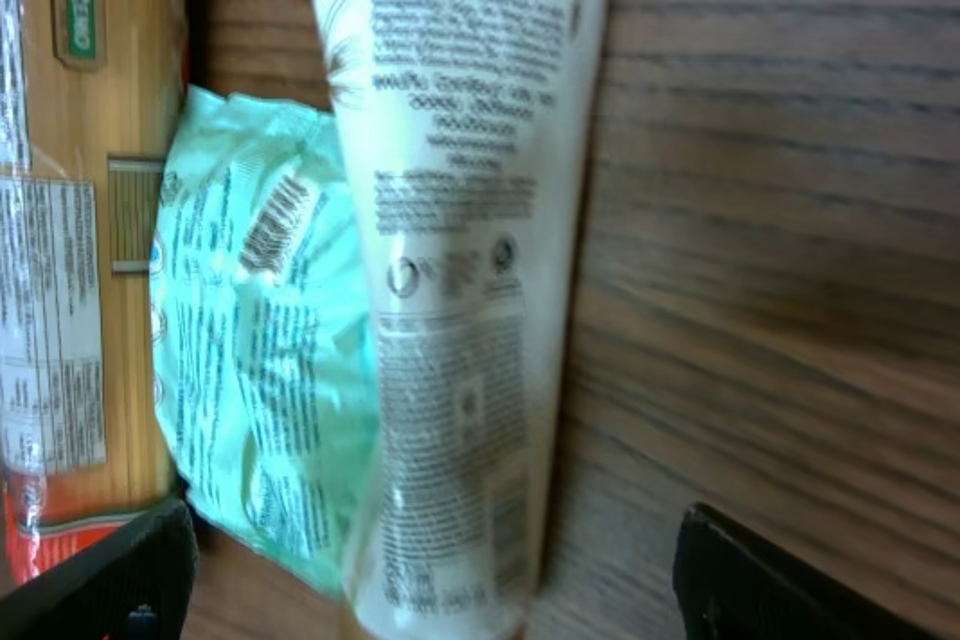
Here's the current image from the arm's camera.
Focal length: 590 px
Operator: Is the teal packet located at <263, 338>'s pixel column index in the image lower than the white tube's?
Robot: yes
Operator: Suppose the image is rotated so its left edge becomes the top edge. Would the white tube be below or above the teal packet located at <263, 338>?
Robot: below
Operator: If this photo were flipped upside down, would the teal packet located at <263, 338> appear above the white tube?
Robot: yes
